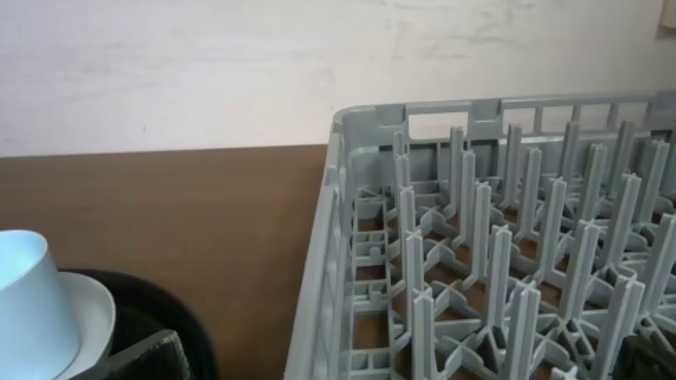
Prompt: how far from the blue cup are the gripper tips right now
Response: 27.1 centimeters.

